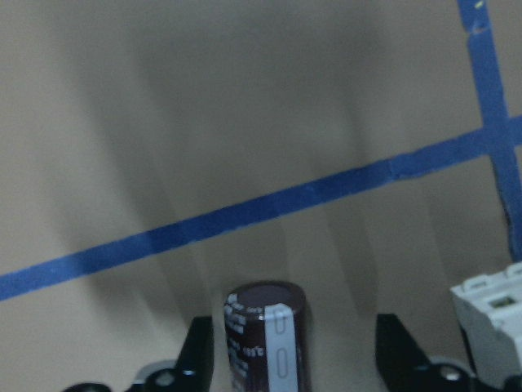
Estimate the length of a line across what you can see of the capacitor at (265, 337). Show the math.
Actual size ~ 2.9 cm
Opposite edges: (227, 339), (305, 335)
Size in pixels = sqrt((305 - 227)**2 + (339 - 335)**2) = 78 px
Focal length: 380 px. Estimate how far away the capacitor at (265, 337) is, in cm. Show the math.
Distance = focal length * actual size / size in pixels = 380 * 2.9 / 78 = 14.1 cm
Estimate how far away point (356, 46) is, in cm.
14.2
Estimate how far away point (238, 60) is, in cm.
14.3
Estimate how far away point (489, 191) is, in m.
0.152
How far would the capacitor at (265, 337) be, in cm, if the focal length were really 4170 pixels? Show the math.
Distance = focal length * actual size / size in pixels = 4170 * 2.9 / 78 = 155.0 cm
